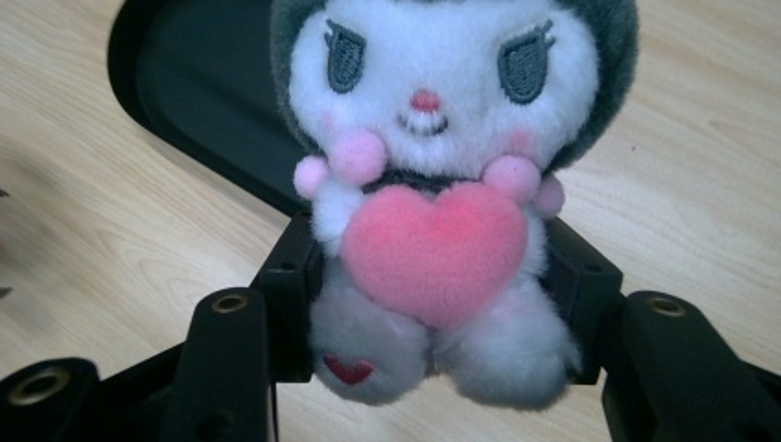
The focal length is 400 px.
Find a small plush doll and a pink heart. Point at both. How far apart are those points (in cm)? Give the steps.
Small plush doll: at (452, 96), depth ≈ 5.9 cm
Pink heart: at (431, 253), depth ≈ 5.7 cm
Difference in the image plane ≈ 2.3 cm
Depth difference = 5.9 − 5.7 = 0.2 cm
Total distance = √(difference in the image plane² + depth difference²) = √(2.3² + 0.2²) = 2.3 cm
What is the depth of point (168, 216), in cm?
30.9
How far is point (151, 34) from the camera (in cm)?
33.0
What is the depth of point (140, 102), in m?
0.32
